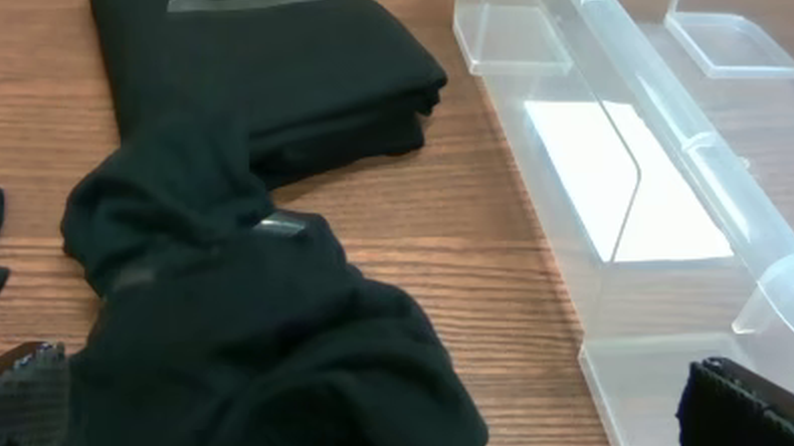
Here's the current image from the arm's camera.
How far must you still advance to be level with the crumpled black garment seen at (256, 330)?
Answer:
8.4 cm.
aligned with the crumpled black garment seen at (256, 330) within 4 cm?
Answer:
No.
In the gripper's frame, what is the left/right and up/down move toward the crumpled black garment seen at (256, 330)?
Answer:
3.7 cm left; 6.4 cm down.
